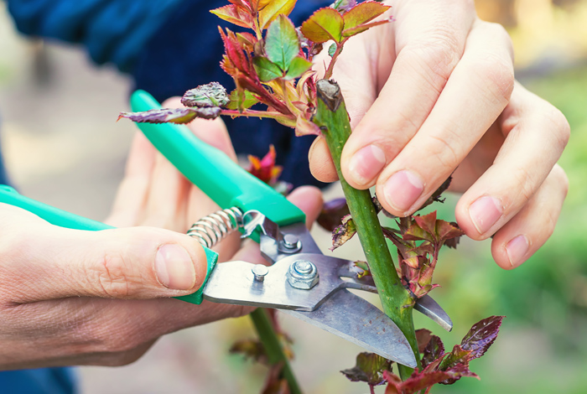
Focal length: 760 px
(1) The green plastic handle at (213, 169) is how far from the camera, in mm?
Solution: 314 mm
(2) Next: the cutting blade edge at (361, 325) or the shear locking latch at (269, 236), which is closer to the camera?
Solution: the cutting blade edge
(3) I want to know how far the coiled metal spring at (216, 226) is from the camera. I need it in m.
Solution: 0.274 m
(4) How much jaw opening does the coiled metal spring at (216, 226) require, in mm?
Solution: 10 mm
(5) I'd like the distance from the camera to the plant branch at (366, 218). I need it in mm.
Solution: 218 mm
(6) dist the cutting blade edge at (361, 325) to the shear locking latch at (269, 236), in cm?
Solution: 5.6 cm
